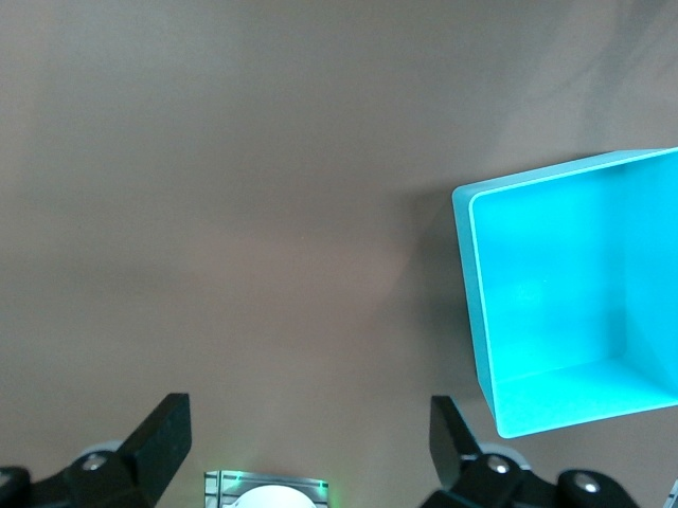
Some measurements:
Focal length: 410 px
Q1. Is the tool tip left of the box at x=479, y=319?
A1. yes

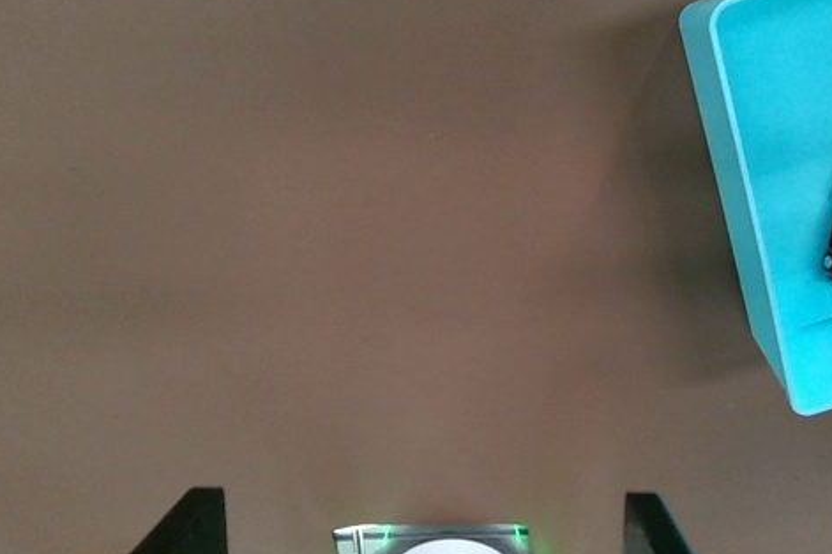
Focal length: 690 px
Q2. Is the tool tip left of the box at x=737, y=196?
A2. yes

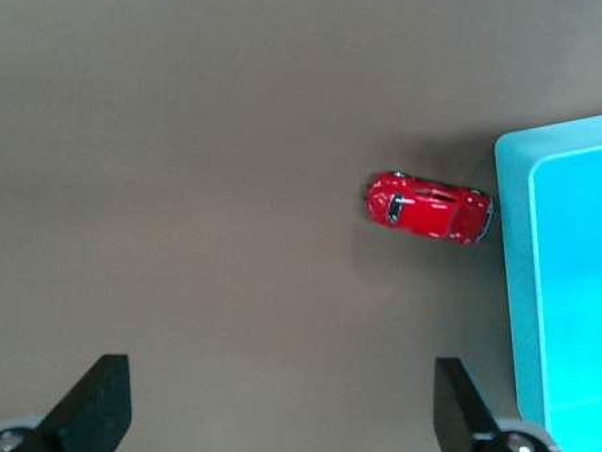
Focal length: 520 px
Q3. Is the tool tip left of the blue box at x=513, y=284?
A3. yes

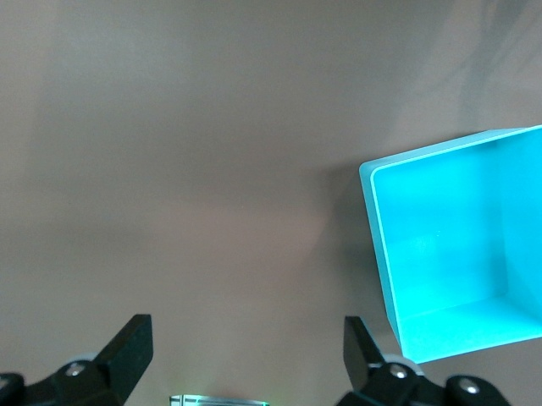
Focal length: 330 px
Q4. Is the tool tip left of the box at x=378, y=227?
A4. yes

